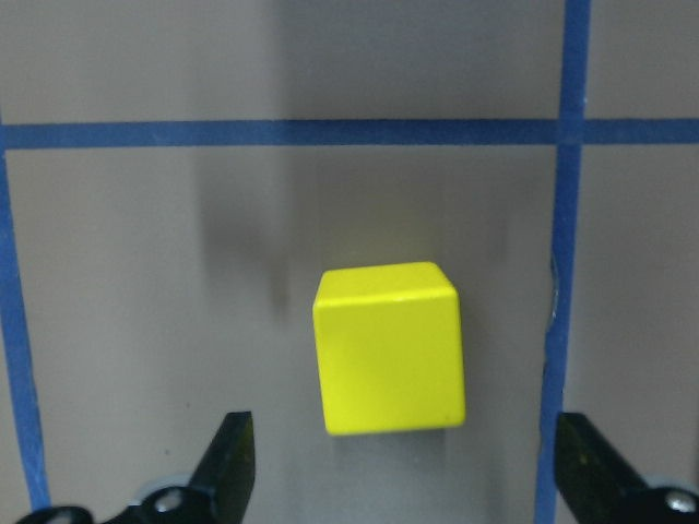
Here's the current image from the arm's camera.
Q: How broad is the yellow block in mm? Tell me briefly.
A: I'd say 49 millimetres.
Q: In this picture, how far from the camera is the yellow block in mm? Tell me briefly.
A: It's roughly 172 millimetres from the lens.
